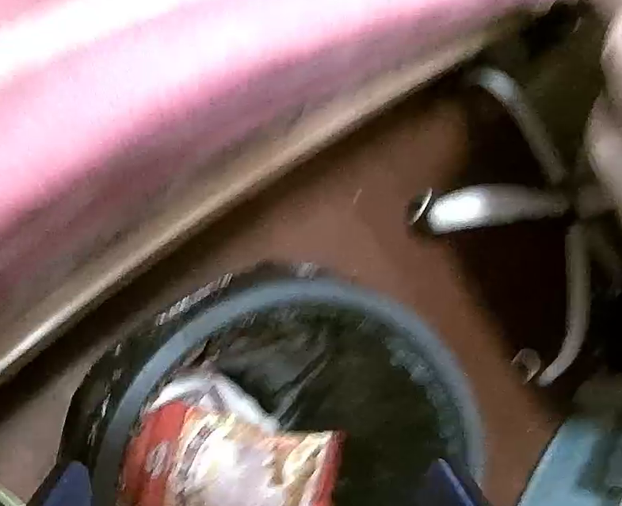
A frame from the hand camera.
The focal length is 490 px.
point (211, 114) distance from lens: 7 in.
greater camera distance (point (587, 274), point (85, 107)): Point (587, 274).
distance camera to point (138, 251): 11 in.
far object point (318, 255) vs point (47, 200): Point (318, 255).
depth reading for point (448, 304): 30 in.
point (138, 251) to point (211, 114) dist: 6 in.
